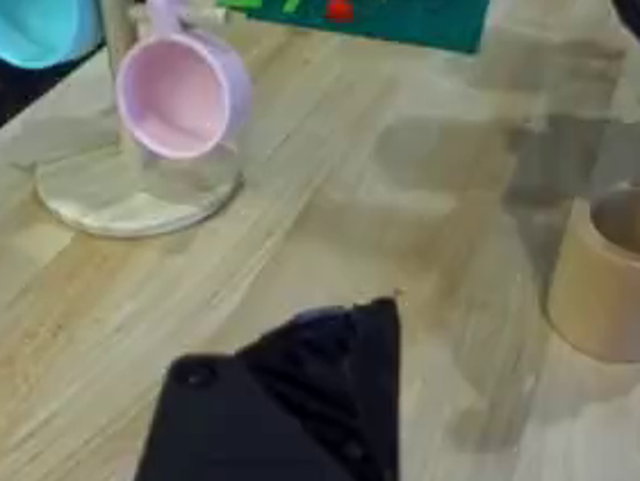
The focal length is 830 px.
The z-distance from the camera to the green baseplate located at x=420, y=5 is 599 millimeters.
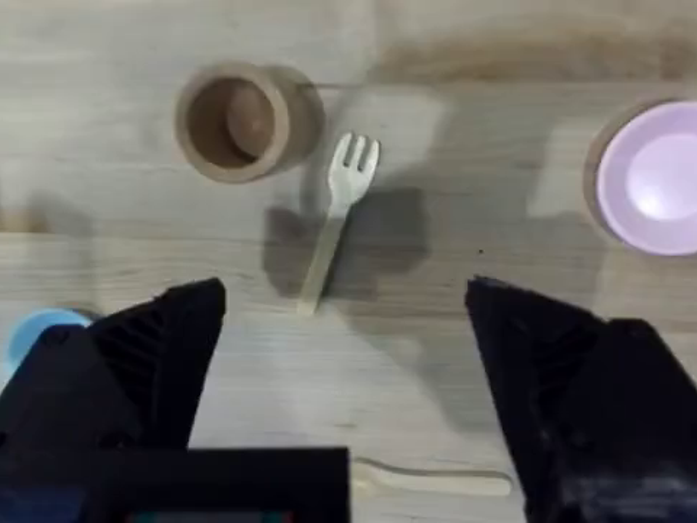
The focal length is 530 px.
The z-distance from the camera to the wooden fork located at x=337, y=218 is 314 millimeters.
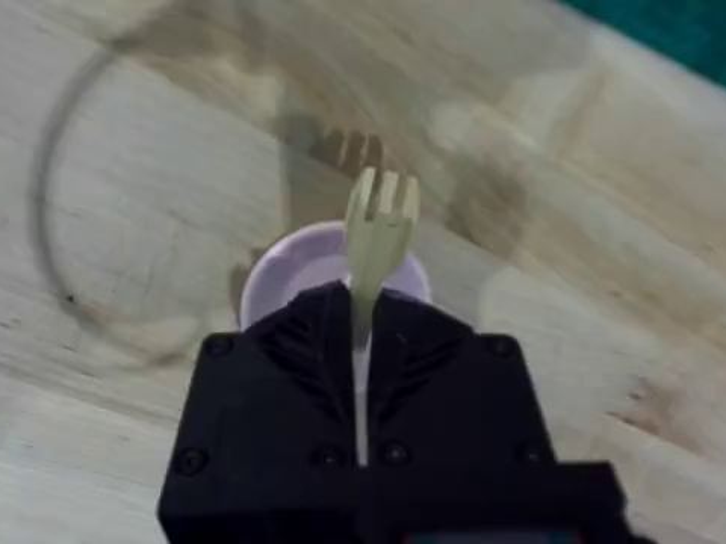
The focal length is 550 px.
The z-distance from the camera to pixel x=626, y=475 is 307 millimeters.
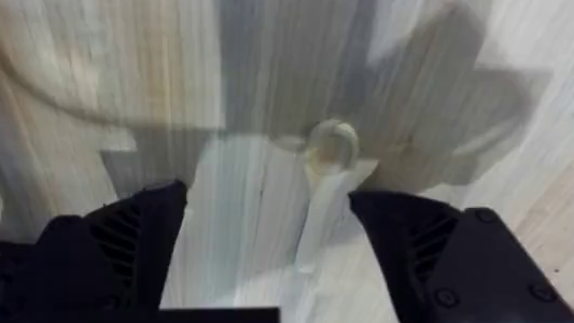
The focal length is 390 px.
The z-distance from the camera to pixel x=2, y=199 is 216 millimeters.
